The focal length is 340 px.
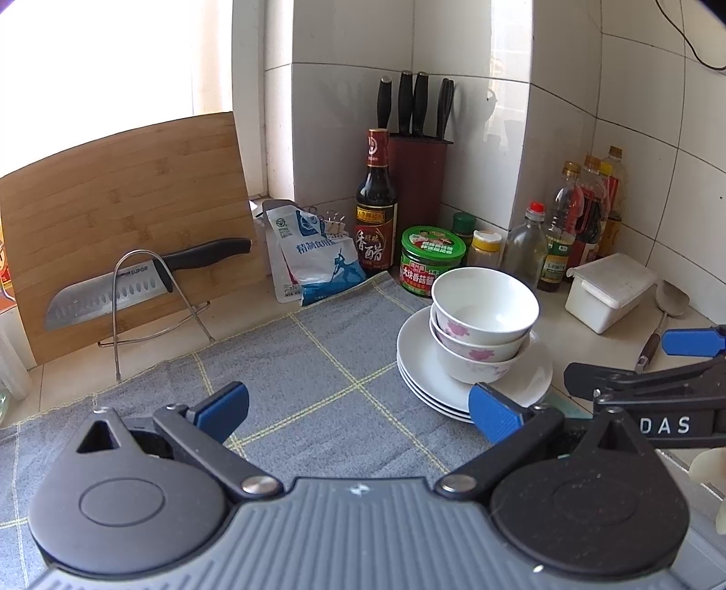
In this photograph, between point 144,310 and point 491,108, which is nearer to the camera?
point 144,310

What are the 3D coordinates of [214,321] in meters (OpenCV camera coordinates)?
(-0.202, 0.022, 0.448)

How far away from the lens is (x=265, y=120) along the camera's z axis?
0.505m

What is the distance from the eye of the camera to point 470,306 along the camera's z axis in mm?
353

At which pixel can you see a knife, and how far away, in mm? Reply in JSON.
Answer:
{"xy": [136, 281], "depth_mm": 337}

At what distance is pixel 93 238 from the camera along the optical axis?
0.304 meters

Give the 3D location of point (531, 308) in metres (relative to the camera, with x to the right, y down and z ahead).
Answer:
(0.168, 0.003, 0.305)

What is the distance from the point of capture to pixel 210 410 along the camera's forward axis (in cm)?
10.5

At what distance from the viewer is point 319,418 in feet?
1.076

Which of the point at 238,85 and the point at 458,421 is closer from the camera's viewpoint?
the point at 458,421

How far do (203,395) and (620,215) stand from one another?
89.7 centimetres

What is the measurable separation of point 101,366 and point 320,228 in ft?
1.231

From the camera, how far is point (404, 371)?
0.338m

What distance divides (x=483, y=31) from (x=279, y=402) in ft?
1.937

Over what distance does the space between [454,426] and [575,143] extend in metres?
0.563

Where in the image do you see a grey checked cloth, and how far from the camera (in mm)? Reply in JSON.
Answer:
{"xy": [289, 373], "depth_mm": 377}

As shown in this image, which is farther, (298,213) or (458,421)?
(298,213)

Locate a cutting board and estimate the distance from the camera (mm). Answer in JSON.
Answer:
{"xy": [123, 200], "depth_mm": 320}

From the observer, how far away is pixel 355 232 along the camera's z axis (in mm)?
531

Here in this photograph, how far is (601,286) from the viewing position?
1.407 feet
